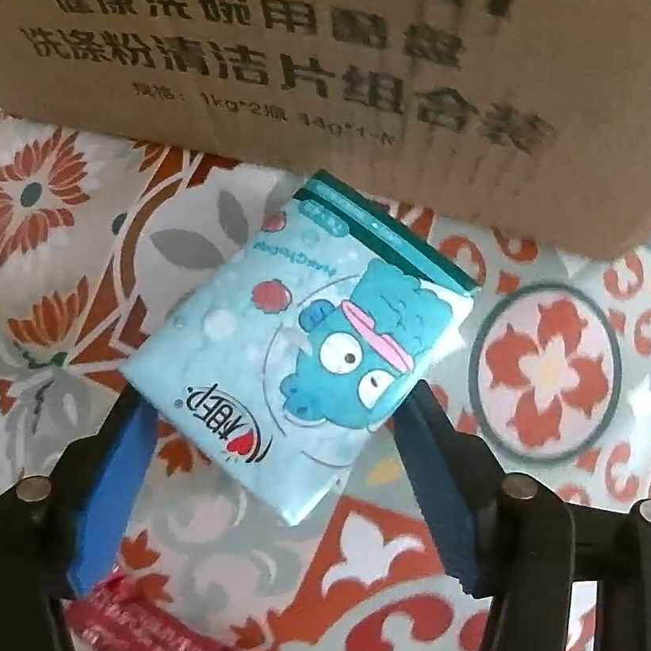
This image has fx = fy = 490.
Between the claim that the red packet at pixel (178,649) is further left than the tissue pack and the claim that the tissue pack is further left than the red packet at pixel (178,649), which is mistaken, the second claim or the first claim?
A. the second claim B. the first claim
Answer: A
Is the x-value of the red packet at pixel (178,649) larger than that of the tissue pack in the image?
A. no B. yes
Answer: A
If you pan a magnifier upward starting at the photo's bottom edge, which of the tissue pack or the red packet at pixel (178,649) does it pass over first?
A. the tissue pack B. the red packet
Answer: B
